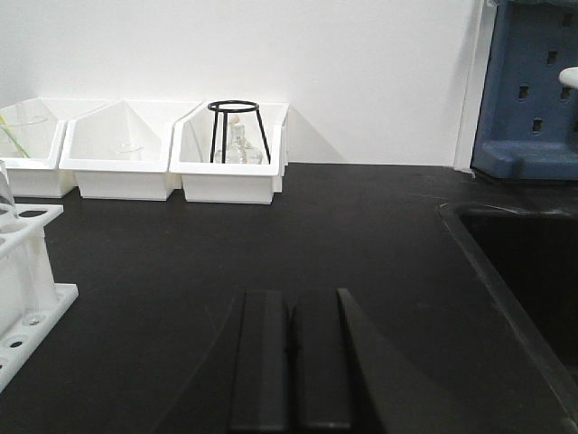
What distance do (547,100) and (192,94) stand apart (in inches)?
24.72

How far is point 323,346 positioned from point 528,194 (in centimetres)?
72.9

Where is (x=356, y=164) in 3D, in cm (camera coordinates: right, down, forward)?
(12.9, -7.5, 86.6)

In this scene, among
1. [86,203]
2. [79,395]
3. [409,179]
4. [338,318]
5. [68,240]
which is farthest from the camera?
[409,179]

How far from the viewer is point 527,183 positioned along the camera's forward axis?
2.462 ft

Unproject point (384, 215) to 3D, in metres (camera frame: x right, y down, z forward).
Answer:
(0.136, 0.019, 0.644)

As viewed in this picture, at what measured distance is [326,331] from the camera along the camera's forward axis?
0.315 ft

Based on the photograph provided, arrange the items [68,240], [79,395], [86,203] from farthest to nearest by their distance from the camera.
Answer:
[86,203], [68,240], [79,395]

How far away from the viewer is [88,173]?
660 mm

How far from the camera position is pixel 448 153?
2.803 feet

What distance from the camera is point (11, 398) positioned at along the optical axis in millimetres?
331

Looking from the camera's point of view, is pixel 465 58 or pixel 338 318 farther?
pixel 465 58

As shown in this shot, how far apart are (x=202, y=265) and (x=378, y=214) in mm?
272

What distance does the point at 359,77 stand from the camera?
80.9 cm

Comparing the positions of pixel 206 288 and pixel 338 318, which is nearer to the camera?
pixel 338 318

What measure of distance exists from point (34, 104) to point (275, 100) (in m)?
0.433

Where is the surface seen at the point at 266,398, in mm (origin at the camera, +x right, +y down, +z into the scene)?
(-4, 32, 73)

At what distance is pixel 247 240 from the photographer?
567mm

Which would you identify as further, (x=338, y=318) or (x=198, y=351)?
(x=198, y=351)

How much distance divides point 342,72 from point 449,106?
8.05 inches

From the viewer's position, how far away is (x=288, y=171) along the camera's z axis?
2.697 ft

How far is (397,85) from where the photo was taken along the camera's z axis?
2.659 feet

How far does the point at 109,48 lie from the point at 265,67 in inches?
11.06
